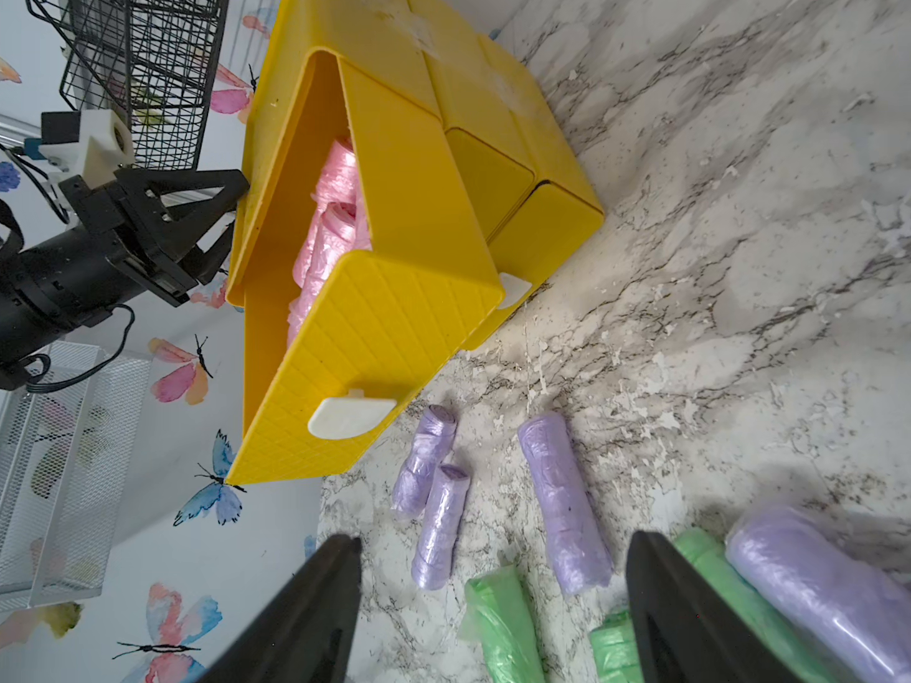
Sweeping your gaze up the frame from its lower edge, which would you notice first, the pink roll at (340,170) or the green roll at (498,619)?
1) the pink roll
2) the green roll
2
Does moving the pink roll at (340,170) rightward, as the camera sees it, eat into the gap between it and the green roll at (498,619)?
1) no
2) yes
2
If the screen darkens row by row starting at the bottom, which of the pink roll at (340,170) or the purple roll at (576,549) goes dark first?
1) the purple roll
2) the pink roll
1
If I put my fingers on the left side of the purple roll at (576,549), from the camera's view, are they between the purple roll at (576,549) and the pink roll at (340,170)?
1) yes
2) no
1
